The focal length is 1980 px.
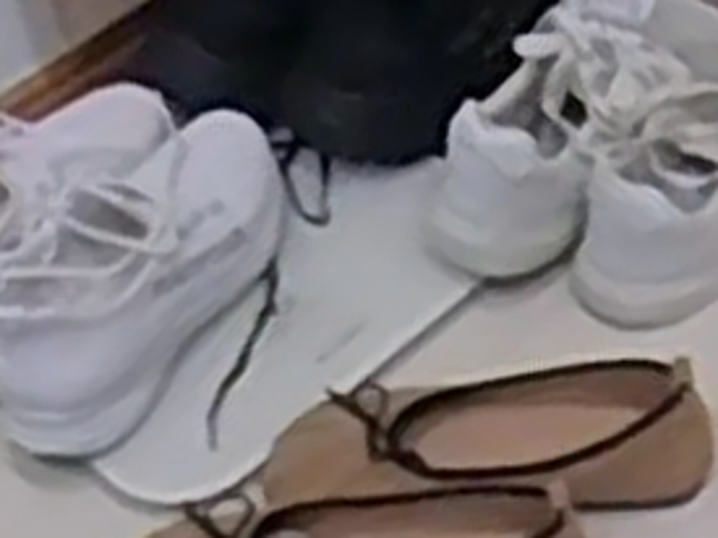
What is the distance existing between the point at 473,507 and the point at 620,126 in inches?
10.51

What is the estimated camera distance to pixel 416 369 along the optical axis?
1.167 m

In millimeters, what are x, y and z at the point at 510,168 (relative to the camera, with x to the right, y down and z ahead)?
(86, -57, 1120)

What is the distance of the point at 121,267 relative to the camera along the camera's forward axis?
43.35 inches

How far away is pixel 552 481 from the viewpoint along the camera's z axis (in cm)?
99.5

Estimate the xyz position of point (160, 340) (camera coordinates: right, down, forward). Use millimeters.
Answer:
(-108, 40, 1109)

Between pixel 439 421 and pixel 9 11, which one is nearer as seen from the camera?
pixel 439 421

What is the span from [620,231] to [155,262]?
26.2 cm

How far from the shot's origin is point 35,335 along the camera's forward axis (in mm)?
1076

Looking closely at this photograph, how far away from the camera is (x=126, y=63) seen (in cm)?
124.4

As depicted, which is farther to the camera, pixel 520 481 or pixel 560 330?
pixel 560 330

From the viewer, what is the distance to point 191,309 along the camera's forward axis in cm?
112.6

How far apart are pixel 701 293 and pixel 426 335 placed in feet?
0.536

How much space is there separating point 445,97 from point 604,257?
157 mm

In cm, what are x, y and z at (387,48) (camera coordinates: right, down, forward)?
(1.8, -13.6, 122.7)

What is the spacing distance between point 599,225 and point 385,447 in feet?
0.623

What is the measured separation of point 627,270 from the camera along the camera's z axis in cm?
113.8

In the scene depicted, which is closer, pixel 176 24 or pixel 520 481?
pixel 520 481

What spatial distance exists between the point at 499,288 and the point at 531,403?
0.127m

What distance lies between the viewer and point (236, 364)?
1.159 metres

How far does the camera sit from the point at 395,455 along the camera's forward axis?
1051 mm
